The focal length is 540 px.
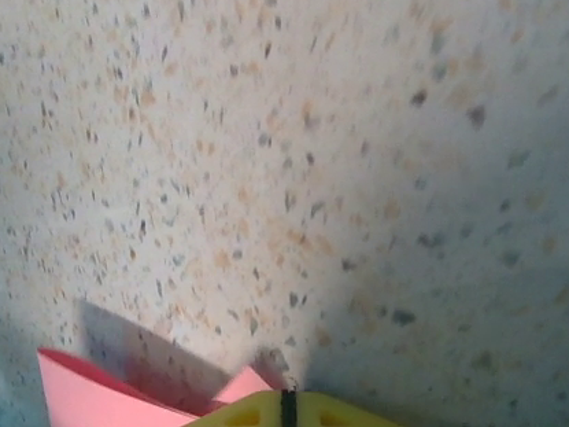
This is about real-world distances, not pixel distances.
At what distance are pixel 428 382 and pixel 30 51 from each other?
12.9cm

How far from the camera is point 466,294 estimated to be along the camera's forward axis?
0.074 metres

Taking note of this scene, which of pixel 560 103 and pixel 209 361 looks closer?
pixel 560 103

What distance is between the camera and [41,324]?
0.532ft

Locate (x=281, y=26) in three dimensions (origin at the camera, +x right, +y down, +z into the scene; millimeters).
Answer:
(0, -30, 88)

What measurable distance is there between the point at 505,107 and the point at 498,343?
3.1 cm

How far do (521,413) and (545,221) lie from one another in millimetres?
26

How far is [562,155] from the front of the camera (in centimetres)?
6.4

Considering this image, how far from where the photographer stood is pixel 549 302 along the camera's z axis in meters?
0.067

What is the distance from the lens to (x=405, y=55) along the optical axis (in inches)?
2.95

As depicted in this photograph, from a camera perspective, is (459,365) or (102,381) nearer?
(459,365)

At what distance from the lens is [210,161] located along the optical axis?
103 millimetres

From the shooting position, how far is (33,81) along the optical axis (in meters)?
0.144

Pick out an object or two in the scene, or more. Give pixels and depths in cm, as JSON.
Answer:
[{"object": "paper", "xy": [111, 415], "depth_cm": 12.5}]

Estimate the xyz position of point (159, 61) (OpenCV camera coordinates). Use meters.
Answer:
(-0.025, -0.031, 0.109)

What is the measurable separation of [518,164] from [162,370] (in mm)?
91

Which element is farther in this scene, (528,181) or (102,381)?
(102,381)

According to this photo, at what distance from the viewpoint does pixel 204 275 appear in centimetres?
10.9
